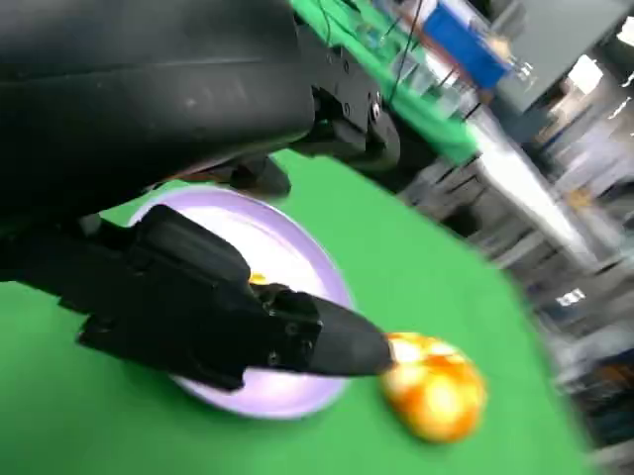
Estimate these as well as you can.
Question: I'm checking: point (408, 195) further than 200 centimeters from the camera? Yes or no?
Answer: No

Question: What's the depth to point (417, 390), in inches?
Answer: About 13.0 inches

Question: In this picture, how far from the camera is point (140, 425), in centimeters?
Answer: About 21.0 centimeters

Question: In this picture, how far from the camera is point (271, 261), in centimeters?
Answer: About 36.0 centimeters

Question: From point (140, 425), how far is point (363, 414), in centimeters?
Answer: About 17.5 centimeters

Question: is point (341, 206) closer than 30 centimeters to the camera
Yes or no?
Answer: No

